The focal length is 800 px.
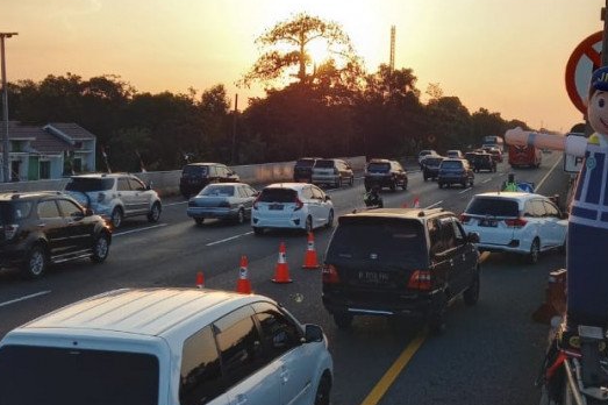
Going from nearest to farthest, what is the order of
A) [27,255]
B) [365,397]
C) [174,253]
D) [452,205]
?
[365,397] < [27,255] < [174,253] < [452,205]

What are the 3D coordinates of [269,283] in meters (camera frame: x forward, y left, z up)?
(16.63, 0.73, -1.69)

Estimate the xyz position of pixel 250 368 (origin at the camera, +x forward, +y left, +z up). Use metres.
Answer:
(5.94, 0.40, -1.24)

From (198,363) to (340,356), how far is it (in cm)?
587

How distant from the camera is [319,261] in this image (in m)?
20.0

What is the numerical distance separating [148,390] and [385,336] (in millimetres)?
7682

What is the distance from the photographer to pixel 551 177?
206 feet

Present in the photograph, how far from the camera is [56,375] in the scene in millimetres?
4834

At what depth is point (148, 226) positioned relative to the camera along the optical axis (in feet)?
94.7

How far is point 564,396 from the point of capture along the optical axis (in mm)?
6902

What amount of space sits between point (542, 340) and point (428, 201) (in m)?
28.7

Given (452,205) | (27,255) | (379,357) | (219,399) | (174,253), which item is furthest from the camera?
(452,205)

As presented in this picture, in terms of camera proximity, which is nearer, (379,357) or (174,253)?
(379,357)

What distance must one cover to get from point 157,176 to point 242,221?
1457 cm

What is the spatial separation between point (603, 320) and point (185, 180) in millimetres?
34503

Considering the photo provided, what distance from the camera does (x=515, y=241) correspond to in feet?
62.0

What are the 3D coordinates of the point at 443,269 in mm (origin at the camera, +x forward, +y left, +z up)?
(12091, -2113, -1014)

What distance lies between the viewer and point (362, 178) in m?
65.3

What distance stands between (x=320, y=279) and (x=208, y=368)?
473 inches

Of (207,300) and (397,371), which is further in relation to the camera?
(397,371)

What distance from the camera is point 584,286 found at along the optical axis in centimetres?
669

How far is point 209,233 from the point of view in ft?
86.9

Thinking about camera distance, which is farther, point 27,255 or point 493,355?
point 27,255
